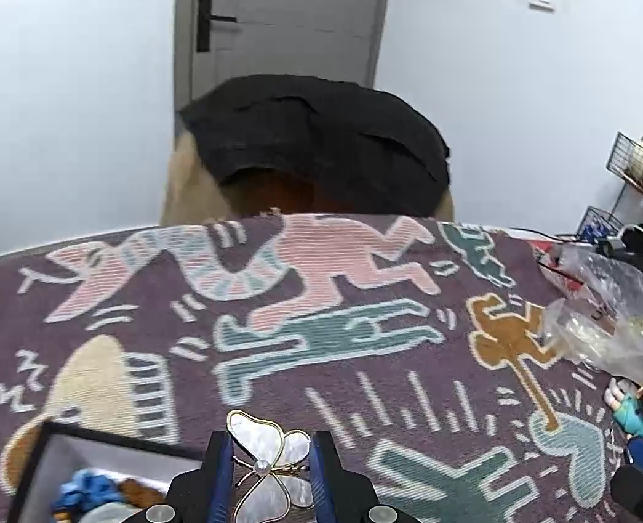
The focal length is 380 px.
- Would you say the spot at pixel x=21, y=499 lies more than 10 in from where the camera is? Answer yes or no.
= no
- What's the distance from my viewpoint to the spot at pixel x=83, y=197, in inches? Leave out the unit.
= 55.9
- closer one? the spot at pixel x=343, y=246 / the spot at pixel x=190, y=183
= spot at pixel x=343, y=246
